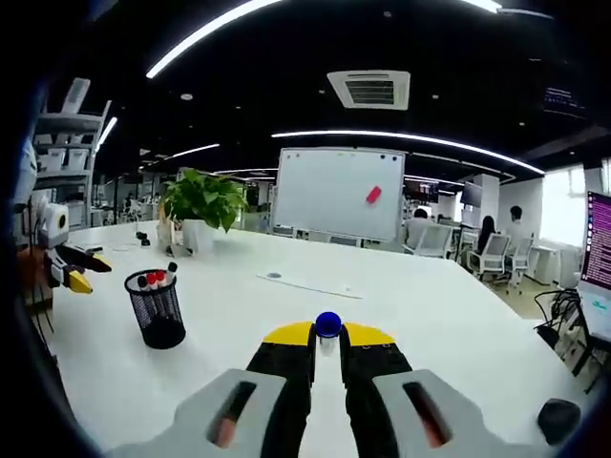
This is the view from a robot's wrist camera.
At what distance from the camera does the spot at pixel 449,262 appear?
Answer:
0.9 m
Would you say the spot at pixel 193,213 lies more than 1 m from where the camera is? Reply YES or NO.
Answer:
NO
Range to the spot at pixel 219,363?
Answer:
0.2 m
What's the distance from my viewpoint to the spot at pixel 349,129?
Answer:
3.9 m
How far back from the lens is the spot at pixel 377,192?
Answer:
1.3 m
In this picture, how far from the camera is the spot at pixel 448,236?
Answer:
2.2 m
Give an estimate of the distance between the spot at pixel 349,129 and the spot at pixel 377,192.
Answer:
3.2 m
